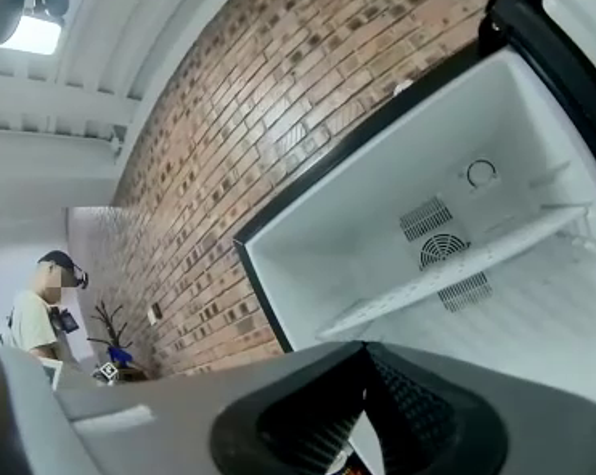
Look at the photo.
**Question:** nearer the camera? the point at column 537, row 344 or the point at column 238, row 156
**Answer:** point at column 537, row 344

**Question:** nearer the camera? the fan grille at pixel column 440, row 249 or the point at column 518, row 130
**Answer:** point at column 518, row 130

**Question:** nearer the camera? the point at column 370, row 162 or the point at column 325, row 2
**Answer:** point at column 370, row 162

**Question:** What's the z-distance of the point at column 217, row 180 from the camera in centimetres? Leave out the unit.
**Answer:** 94.7

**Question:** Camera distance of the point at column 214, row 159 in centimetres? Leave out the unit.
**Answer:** 95.4

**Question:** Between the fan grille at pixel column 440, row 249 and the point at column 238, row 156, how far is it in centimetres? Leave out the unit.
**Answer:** 74.8

